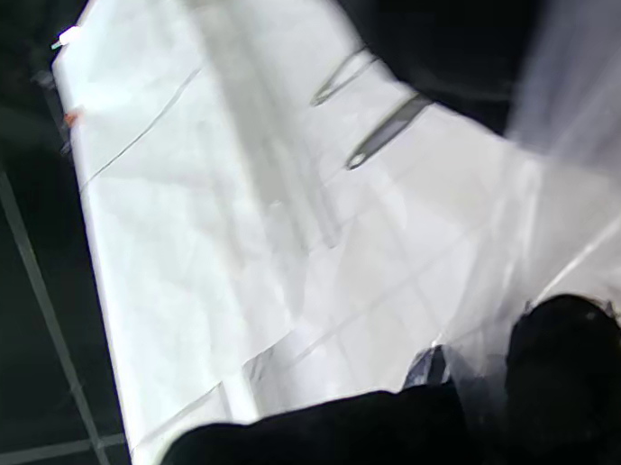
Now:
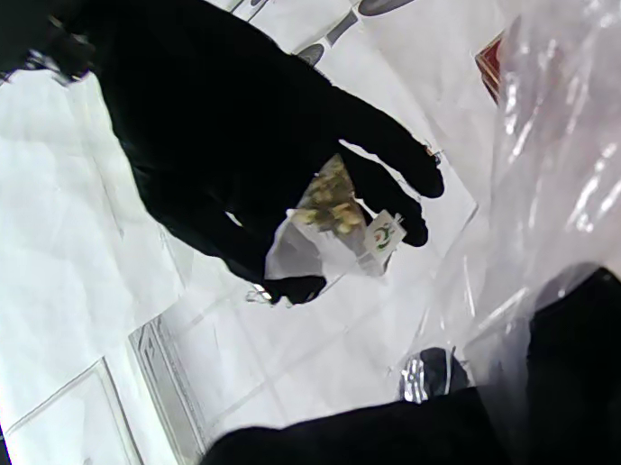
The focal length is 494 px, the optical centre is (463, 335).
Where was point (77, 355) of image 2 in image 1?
[198, 381]
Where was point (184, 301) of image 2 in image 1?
[294, 334]
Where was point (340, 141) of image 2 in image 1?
moved
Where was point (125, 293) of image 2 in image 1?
[242, 324]
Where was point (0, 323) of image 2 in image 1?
[135, 347]
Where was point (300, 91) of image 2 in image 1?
moved
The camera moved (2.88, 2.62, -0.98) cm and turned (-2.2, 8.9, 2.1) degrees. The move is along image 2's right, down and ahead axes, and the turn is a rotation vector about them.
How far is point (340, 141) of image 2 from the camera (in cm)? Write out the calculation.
In image 1: it moved, so can't triangulate
Estimated depth: about 24.5 cm
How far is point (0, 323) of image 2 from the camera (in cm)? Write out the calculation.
In image 1: (135, 347)
Lens distortion: too large to triangulate
Estimated depth: about 63.9 cm
